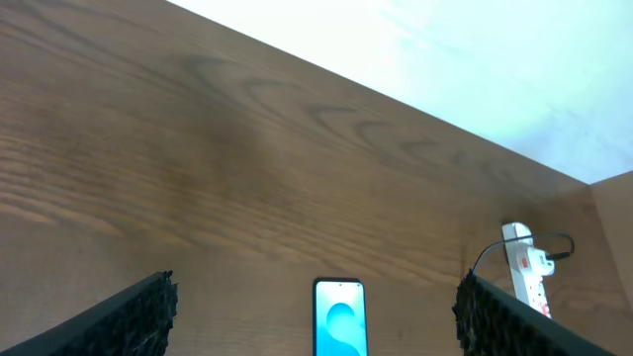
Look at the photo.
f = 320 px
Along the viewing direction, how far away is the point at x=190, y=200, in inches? 15.2
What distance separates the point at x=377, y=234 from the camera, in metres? 0.499
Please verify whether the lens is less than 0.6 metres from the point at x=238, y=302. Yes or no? Yes.
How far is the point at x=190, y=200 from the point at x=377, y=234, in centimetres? 27.7
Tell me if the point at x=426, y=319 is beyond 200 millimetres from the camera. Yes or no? Yes.
